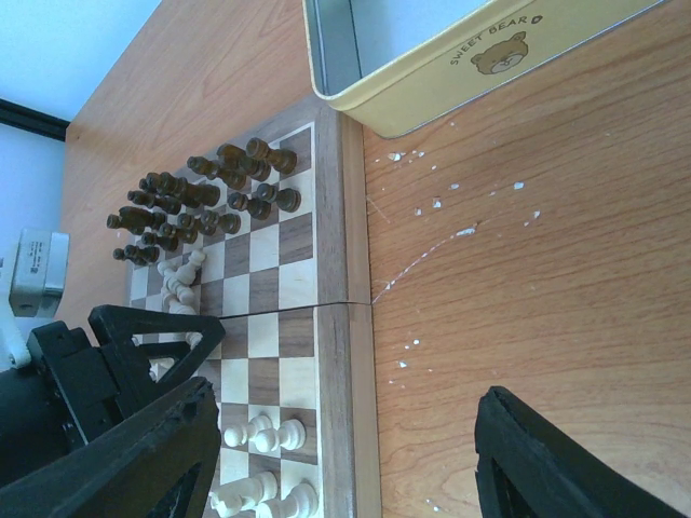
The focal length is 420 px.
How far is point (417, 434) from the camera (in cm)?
22.4
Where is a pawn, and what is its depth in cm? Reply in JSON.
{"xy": [286, 199], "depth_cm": 26.7}
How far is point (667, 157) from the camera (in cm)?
17.1
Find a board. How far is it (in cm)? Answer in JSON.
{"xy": [284, 281], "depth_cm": 27.0}
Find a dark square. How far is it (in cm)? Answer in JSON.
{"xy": [262, 380], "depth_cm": 27.0}
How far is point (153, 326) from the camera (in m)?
0.241
